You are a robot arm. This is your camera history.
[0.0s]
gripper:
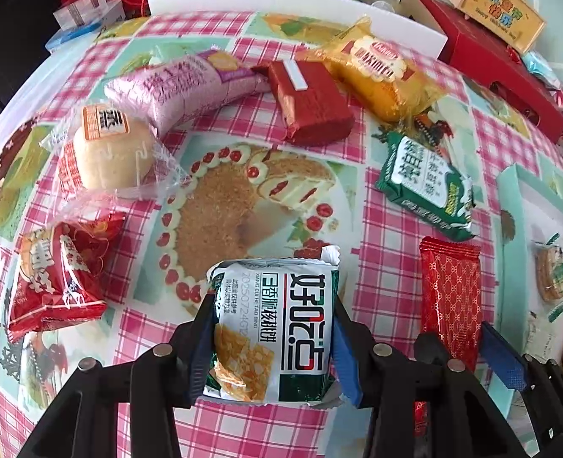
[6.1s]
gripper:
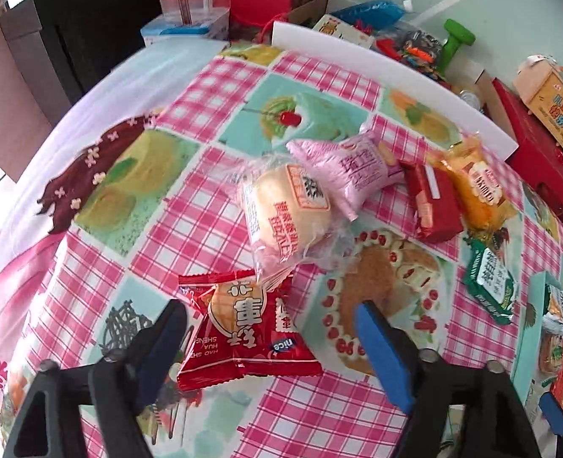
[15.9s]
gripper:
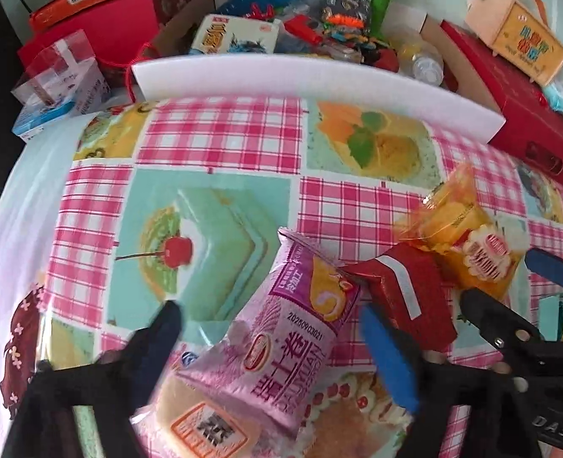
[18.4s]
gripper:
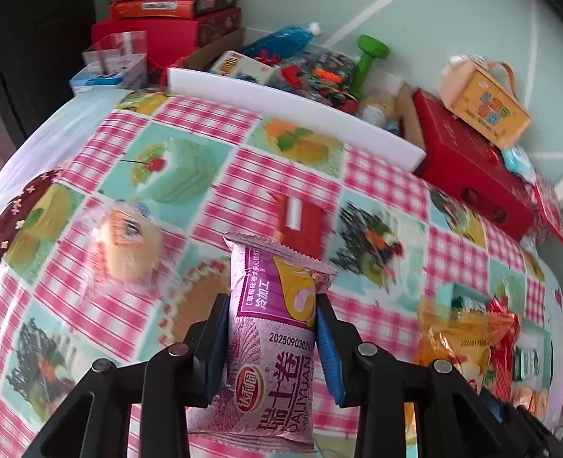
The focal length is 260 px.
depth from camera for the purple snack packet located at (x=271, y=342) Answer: 9.0 centimetres
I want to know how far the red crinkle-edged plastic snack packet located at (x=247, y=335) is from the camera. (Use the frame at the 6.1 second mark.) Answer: 11.7 centimetres
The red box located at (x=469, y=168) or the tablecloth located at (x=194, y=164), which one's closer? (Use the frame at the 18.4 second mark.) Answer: the tablecloth
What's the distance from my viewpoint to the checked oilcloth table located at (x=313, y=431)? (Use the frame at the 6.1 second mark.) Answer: 13.3 centimetres
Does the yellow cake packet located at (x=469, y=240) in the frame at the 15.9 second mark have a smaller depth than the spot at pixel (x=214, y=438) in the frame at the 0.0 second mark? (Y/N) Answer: N
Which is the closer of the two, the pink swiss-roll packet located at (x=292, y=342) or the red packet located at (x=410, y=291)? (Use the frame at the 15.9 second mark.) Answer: the pink swiss-roll packet
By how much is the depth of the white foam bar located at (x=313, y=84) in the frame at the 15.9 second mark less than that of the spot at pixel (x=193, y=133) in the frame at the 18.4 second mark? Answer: 7.6 centimetres
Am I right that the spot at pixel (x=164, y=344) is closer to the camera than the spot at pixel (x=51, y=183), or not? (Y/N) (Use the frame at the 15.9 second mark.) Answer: Y
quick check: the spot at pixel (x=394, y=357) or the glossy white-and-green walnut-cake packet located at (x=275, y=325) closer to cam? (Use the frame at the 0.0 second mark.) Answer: the spot at pixel (x=394, y=357)
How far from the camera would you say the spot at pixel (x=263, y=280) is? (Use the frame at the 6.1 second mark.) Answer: 13.1 centimetres
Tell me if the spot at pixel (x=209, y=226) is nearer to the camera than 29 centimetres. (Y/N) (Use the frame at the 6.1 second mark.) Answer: Y
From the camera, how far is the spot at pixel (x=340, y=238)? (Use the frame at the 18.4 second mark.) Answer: 25.9 centimetres
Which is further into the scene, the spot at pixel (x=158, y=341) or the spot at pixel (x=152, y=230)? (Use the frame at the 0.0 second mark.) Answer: the spot at pixel (x=152, y=230)
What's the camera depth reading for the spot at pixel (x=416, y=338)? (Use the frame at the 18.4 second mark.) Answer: 22.1 centimetres
